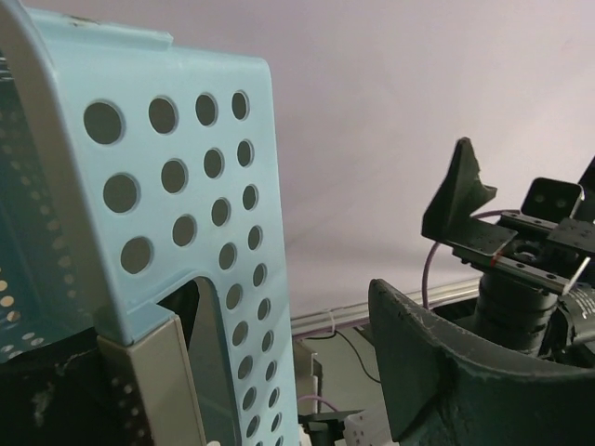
Tell me the distance from the camera to pixel [391, 398].
A. 4.4 in
B. 2.5 in
A
how far away is pixel [391, 398] from pixel [512, 166]
A. 25.3 in
B. 56.1 in
C. 37.7 in
A
i need the depth for pixel [70, 400]
A. 5.5 in
B. 11.9 in
C. 2.5 in
D. 25.8 in
C
Between pixel [550, 263] and pixel [519, 136], what's the distance?
A. 58.7 in
B. 16.0 in
C. 30.7 in
B
Along the viewing direction, how far away is pixel [519, 136]?
A. 38.9 in
B. 8.4 in
C. 23.3 in
D. 14.0 in
C
